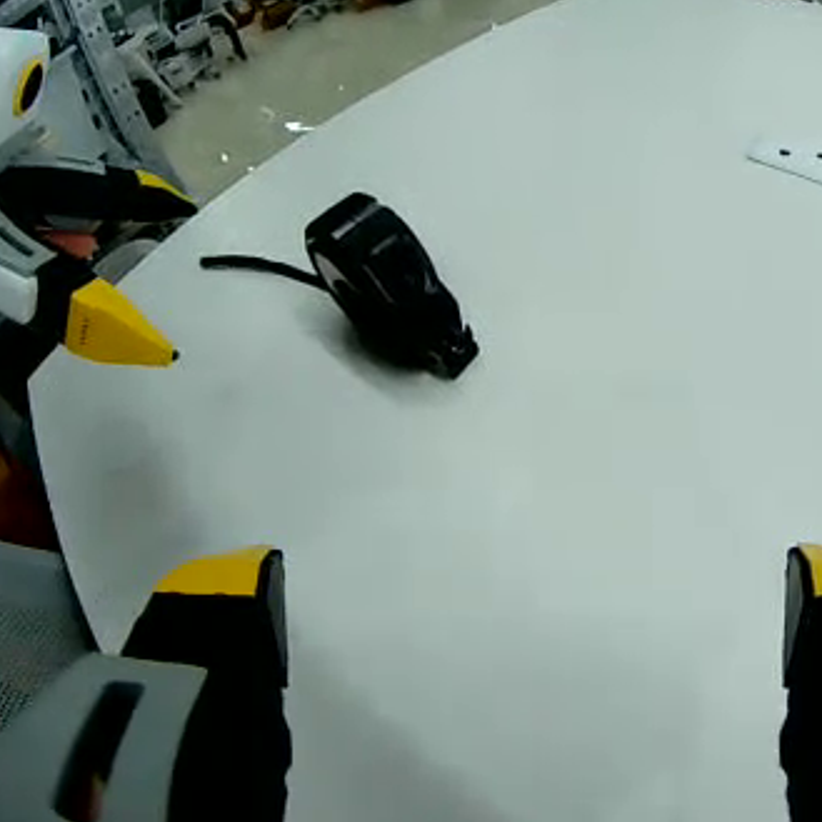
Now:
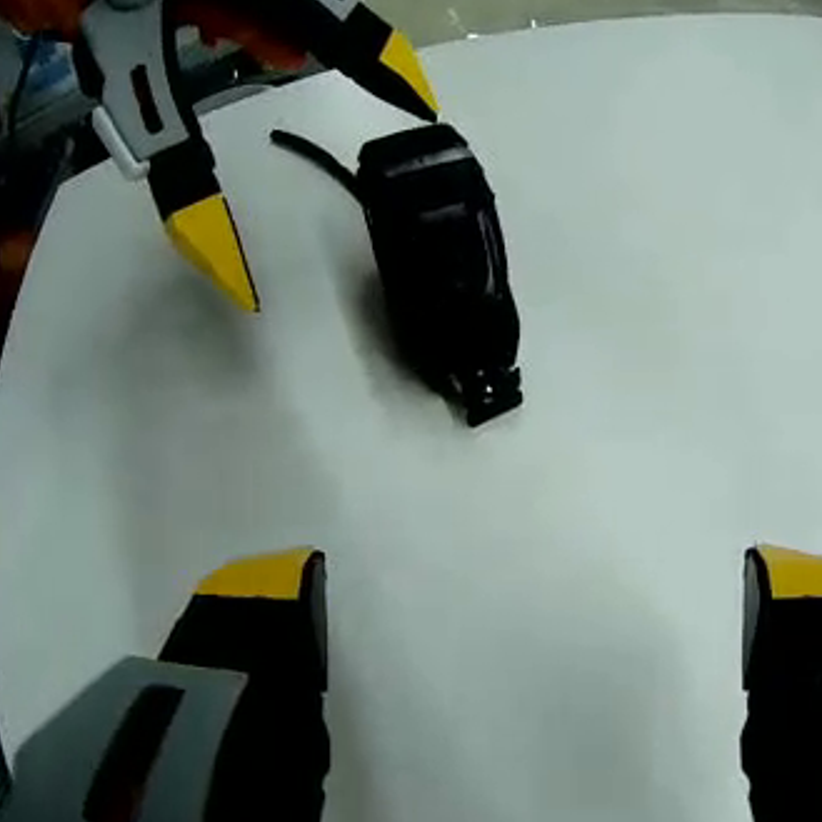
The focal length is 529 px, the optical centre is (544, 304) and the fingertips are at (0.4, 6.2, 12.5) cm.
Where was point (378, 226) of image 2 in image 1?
[345, 273]
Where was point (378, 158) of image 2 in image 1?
[323, 230]
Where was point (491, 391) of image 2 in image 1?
[457, 349]
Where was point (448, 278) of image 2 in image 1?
[402, 285]
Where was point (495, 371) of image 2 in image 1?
[453, 335]
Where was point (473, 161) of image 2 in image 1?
[385, 208]
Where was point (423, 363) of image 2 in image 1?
[404, 355]
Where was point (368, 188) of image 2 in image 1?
[325, 250]
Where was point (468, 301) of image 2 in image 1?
[416, 300]
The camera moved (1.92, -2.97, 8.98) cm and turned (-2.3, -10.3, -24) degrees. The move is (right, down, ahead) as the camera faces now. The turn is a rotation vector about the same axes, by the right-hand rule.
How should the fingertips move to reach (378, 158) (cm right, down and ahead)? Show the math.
Same point in image 1: (323, 230)
Lens distortion: small
Without the rotation = (323, 230) rotated by (2.3, 10.3, 24) degrees = (474, 152)
Parallax in x = 474 - 378 = 96 px
Pixels from centre = 474 - 544 = -70 px
Depth = (focal length × move right - pixels from centre × move ahead) / parallax = (529 × 1.92 - (-70) × 8.98) / 96 = (1015.68 - (-628.6)) / 96 = 1644.28 / 96 = 17.1 cm
Right of the camera ≈ -5.7 cm
Down from the camera ≈ -5.0 cm
Offset = (right, down, depth) - fingertips = (-5.7, -5.0, 17.1) - (0.4, 6.2, 12.5) = (-6.1, -11.2, 4.6) cm
Between the fingers? no
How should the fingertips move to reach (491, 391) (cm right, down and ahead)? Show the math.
Same point in image 1: (457, 349)
Lens distortion: small
Without the rotation = (457, 349) rotated by (2.3, 10.3, 24) degrees = (544, 309)
Parallax in y = 309 - 391 = -82 px
Pixels from centre = 309 - 304 = 5 px
Depth = (focal length × move down - pixels from centre × move ahead) / parallax = (529 × (-2.97) - 5 × 8.98) / (-82) = (-1571.13 - 44.9) / (-82) = -1616.03 / (-82) = 19.7 cm
Right of the camera = (x - centre x) × depth / focal length = (491 - 544) × 19.7 / 529 = -2.0 cm
Down from the camera = (y - centre y) × depth / focal length = (391 - 304) × 19.7 / 529 = 3.2 cm
Offset = (right, down, depth) - fingertips = (-2.0, 3.2, 19.7) - (0.4, 6.2, 12.5) = (-2.4, -3.0, 7.2) cm
Between the fingers? no
